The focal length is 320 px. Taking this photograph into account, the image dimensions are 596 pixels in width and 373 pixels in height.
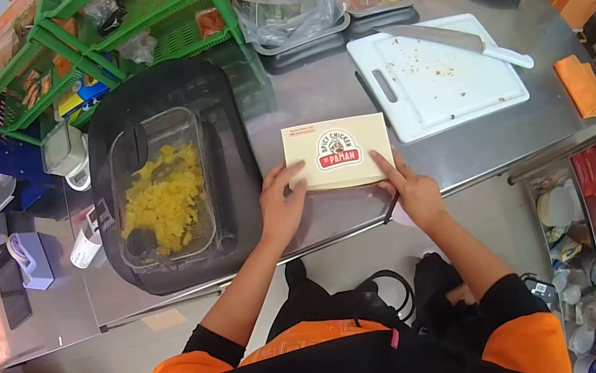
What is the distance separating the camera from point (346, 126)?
20.74 inches

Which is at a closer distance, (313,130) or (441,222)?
(441,222)

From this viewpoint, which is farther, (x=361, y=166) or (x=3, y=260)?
(x=3, y=260)

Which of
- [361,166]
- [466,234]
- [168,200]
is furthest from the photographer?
[168,200]

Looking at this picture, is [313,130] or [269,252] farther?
[313,130]

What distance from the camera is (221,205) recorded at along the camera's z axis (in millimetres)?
647

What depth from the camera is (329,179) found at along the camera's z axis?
1.660 ft

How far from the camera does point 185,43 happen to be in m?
0.69

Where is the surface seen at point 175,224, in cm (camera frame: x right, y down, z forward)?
(-23.1, 6.6, 56.2)

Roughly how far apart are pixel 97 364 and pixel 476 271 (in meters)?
2.27

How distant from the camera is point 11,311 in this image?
0.63 metres

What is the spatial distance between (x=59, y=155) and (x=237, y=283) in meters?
0.55

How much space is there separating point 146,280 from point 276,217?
33.4 centimetres

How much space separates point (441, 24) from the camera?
602 millimetres

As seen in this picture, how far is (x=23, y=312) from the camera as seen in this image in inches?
24.46

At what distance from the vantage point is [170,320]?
115.4 cm

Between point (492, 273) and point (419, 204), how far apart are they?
0.516 ft

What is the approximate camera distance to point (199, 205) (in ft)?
1.90

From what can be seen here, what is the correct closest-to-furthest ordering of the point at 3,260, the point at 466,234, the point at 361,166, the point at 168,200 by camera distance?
the point at 466,234, the point at 361,166, the point at 168,200, the point at 3,260

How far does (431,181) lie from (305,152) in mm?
212

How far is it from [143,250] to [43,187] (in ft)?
1.50

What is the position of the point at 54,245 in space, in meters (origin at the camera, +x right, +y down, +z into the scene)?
(-0.709, 0.143, 0.713)

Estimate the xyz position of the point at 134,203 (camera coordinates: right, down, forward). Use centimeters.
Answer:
(-31.9, 2.5, 56.4)
